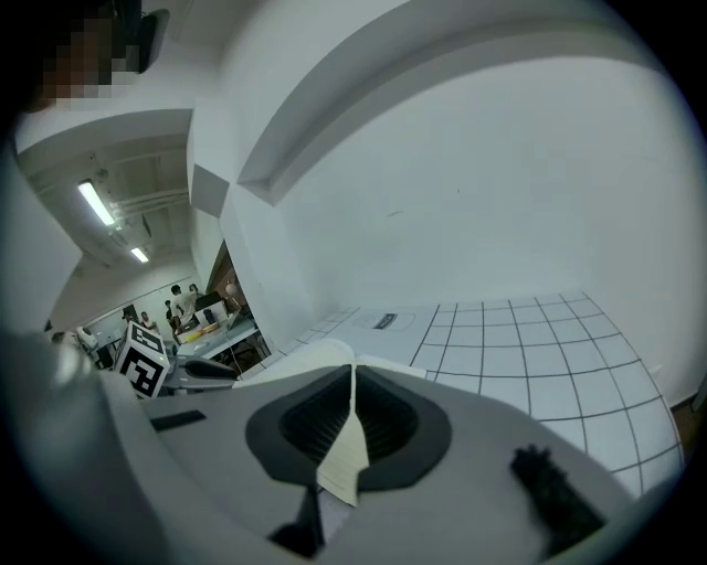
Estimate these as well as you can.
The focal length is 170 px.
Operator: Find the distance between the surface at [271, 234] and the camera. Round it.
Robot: about 30 inches
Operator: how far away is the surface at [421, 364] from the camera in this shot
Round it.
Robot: about 10 inches
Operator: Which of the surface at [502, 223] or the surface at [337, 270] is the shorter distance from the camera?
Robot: the surface at [502, 223]
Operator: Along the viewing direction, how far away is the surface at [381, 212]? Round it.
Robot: about 18 inches
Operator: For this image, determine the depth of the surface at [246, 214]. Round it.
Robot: about 26 inches
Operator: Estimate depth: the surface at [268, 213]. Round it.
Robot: about 30 inches
